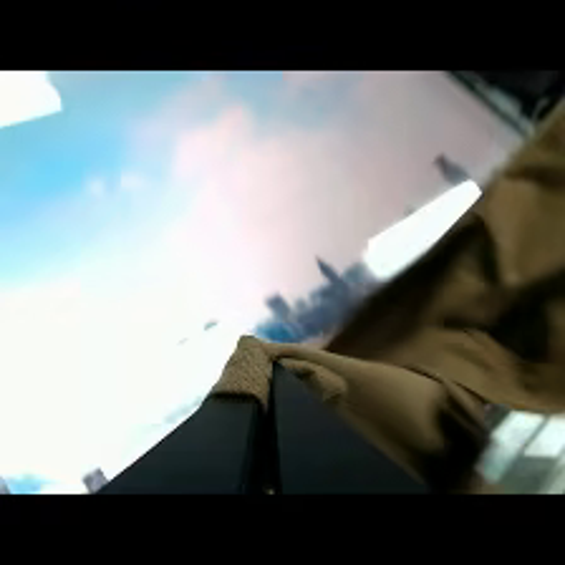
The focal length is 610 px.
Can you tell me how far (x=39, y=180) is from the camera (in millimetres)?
710

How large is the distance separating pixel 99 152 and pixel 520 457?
63.9 centimetres

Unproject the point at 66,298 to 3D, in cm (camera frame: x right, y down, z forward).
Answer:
(-20.8, 0.7, 64.3)

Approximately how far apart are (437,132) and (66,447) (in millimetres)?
769

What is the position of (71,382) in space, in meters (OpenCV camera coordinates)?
(-0.190, 0.090, 0.601)

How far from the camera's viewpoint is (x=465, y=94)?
1.09m

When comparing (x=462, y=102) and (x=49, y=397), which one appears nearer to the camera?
(x=49, y=397)

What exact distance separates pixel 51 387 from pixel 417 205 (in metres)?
0.58

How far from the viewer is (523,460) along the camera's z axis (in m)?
0.73

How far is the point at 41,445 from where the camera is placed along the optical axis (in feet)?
1.85

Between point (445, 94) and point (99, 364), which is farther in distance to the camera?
point (445, 94)

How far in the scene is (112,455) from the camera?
58.1cm

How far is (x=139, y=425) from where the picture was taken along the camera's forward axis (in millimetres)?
604

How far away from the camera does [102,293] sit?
659 millimetres

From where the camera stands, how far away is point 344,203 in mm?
855

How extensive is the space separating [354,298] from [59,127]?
431 millimetres

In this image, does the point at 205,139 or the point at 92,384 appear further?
the point at 205,139

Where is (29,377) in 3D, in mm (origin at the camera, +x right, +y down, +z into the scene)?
(-228, 83, 590)

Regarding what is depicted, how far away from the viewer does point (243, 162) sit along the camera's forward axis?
2.766 feet

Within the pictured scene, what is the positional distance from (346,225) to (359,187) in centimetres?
8.0

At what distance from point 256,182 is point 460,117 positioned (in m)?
0.45
